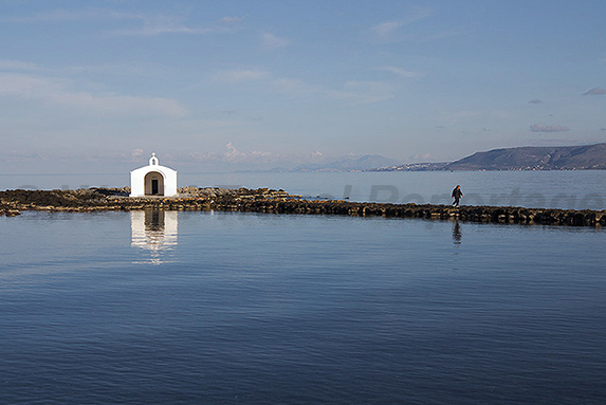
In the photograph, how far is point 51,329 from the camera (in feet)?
51.6

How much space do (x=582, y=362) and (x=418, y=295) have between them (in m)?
7.12

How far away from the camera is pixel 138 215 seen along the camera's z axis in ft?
183

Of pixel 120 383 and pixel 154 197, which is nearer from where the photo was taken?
pixel 120 383

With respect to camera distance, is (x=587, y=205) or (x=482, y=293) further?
(x=587, y=205)

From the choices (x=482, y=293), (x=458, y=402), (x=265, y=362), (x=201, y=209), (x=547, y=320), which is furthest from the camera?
(x=201, y=209)

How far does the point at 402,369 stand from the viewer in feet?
41.5

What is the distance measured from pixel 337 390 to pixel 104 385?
4.67 m

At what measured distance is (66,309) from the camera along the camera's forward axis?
59.1 feet

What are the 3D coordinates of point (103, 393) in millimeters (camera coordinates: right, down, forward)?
(-3861, 3699, 11443)

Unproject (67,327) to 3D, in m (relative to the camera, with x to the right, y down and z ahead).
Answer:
(-6.35, 3.36, 15.98)

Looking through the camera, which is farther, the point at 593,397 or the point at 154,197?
the point at 154,197

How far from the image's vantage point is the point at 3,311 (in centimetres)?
1771

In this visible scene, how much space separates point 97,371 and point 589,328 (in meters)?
12.4

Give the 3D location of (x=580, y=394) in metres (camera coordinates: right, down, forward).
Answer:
(5.34, 3.71, 11.32)

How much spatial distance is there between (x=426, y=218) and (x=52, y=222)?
3154 centimetres

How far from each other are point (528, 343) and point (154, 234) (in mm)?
29563

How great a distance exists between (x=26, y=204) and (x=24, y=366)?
5700 centimetres

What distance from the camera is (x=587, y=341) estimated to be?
14522 mm

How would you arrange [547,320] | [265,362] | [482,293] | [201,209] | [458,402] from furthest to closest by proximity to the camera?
[201,209], [482,293], [547,320], [265,362], [458,402]

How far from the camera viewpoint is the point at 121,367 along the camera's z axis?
12804 mm

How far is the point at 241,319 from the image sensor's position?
1677 cm

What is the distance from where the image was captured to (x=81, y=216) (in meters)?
55.2
